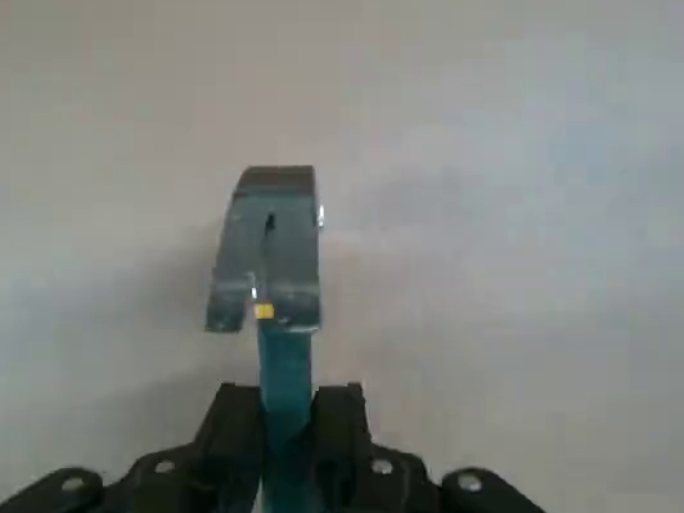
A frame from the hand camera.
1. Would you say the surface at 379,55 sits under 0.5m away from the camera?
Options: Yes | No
Yes
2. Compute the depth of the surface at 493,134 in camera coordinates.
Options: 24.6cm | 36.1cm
24.6cm
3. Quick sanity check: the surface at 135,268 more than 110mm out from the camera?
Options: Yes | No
Yes
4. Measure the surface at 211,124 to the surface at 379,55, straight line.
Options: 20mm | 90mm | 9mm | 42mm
90mm
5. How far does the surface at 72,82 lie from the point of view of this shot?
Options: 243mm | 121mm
243mm
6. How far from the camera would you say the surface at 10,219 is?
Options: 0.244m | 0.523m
0.244m
